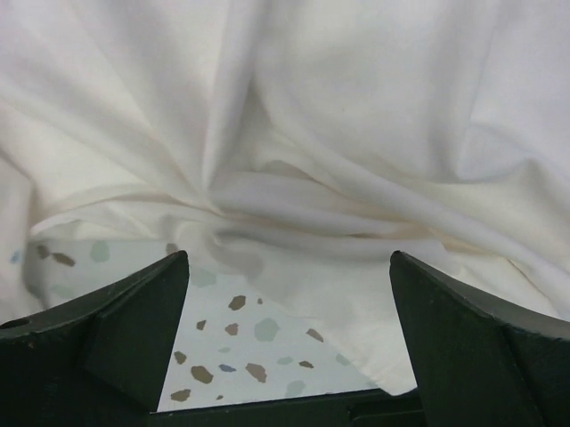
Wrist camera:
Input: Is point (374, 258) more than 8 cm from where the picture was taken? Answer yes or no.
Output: Yes.
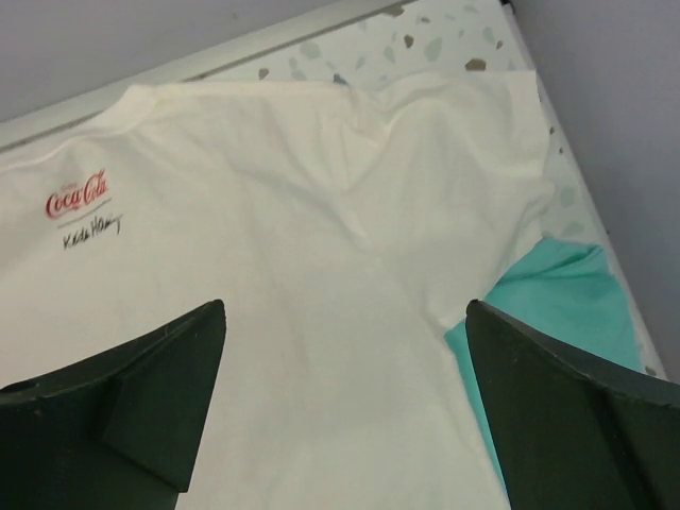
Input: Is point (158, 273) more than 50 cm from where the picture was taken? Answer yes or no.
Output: No.
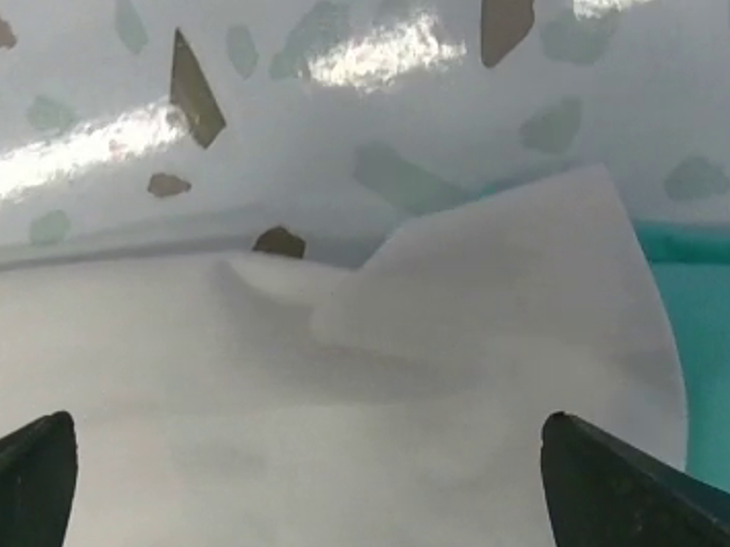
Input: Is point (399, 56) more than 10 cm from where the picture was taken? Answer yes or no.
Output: Yes.
